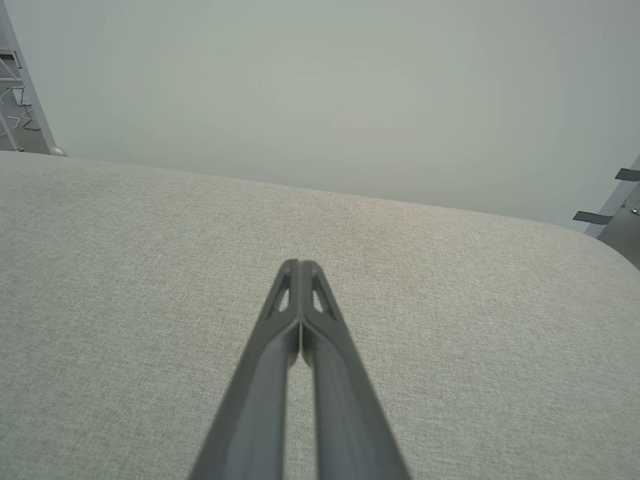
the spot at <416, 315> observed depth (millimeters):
281
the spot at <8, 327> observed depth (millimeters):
218
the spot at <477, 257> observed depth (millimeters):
364
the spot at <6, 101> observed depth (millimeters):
1597
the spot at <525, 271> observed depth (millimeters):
355
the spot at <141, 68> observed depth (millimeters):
577
